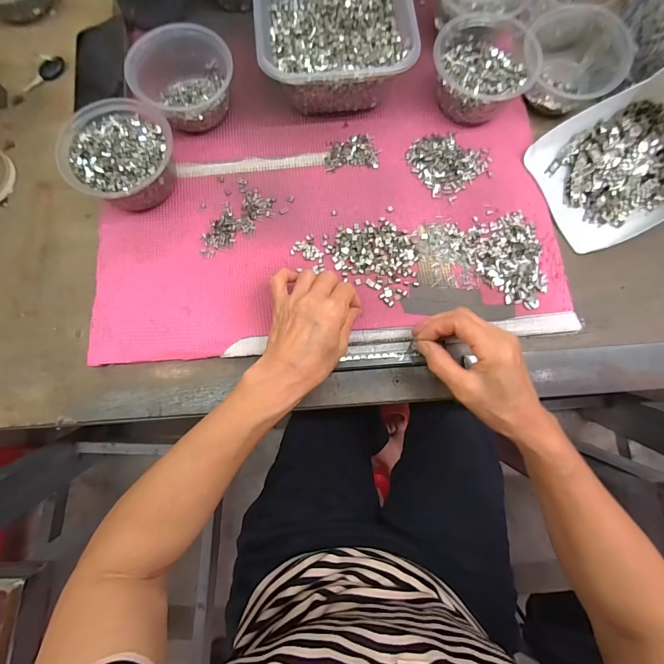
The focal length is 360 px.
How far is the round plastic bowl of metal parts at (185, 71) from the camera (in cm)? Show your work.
Edge pixels: (181, 22), (181, 131)
Physical size ≈ 12.6 cm
Size in pixels = 131 - 22 = 109 px
Distance = focal length * physical size / size in pixels = 360 * 12.6 / 109 = 41.6 cm
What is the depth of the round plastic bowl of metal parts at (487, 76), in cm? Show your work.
Edge pixels: (481, 13), (481, 124)
Physical size ≈ 13.0 cm
Size in pixels = 124 - 13 = 111 px
Distance = focal length * physical size / size in pixels = 360 * 13.0 / 111 = 42.2 cm
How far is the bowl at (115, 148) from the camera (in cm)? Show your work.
Edge pixels: (55, 155), (173, 155)
Physical size ≈ 13.1 cm
Size in pixels = 173 - 55 = 118 px
Distance = focal length * physical size / size in pixels = 360 * 13.1 / 118 = 40.0 cm
